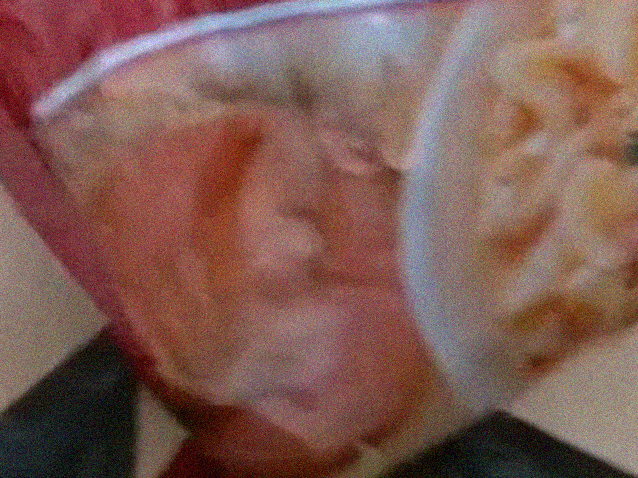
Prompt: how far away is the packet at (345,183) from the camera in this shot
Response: 63 millimeters

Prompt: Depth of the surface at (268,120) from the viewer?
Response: 63 millimeters

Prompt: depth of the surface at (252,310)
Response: 63 millimeters

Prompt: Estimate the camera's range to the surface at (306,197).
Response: 63 millimeters

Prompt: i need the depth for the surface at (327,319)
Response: 63 millimeters

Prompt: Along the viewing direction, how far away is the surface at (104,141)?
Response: 64 millimeters

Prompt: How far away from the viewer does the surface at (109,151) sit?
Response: 64 millimeters

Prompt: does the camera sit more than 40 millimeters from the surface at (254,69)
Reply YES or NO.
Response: YES

